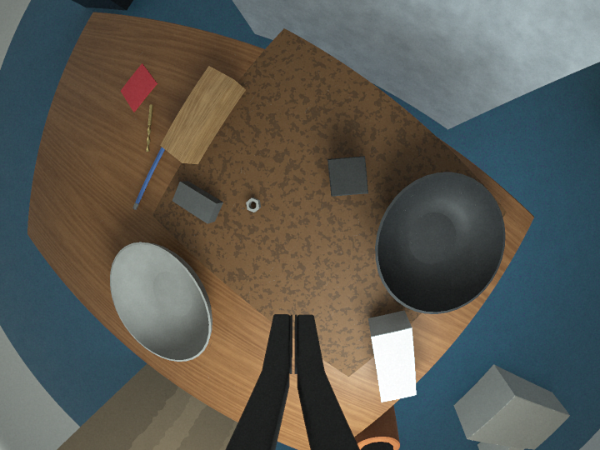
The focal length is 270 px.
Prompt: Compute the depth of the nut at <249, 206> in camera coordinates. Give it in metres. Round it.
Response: 0.33 meters

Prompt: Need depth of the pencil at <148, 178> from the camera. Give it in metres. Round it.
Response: 0.35 meters

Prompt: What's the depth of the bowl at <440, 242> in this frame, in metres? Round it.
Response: 0.30 meters

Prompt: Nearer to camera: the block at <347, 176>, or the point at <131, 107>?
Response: The block at <347, 176>

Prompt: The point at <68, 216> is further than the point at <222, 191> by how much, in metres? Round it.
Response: 0.06 meters

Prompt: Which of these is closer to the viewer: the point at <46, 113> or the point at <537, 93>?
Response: The point at <537, 93>

